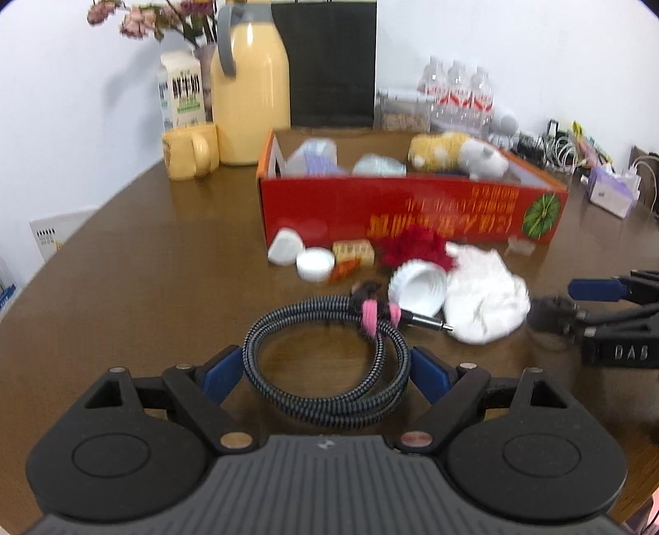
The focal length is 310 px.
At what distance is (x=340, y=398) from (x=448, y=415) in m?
0.068

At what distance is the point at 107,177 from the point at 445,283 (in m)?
0.938

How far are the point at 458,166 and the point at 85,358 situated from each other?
1.503 ft

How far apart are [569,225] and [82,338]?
0.580m

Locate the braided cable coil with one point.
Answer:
[329, 362]

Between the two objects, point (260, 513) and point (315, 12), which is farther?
point (315, 12)

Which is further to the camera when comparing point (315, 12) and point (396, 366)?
point (315, 12)

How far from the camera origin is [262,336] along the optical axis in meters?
0.156

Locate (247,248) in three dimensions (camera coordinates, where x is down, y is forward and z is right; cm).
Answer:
(-2.4, 27.2, -7.2)

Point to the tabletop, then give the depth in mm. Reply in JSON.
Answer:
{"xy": [144, 288], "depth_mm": 227}

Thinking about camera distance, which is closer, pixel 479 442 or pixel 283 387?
pixel 479 442

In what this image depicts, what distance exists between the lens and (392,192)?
23.6cm

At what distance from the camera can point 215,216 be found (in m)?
0.327

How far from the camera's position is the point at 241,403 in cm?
15.0

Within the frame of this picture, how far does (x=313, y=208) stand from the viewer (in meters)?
0.238

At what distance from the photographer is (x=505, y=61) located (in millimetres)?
555

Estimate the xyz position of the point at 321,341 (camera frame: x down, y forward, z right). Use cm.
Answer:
(4.1, 18.9, -0.4)

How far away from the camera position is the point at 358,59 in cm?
49.7

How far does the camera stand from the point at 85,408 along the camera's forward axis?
6.1 centimetres
